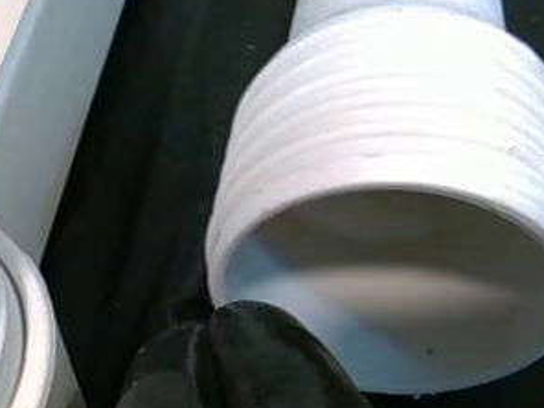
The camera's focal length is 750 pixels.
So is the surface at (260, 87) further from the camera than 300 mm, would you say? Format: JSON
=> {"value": false}
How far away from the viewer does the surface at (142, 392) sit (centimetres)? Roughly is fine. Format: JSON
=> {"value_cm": 8}
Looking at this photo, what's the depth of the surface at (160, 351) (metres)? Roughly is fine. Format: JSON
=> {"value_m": 0.08}
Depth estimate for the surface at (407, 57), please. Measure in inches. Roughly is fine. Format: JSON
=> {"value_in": 4}
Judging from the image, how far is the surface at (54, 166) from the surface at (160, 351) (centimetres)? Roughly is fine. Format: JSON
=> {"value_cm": 8}
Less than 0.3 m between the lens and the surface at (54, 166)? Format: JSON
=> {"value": true}
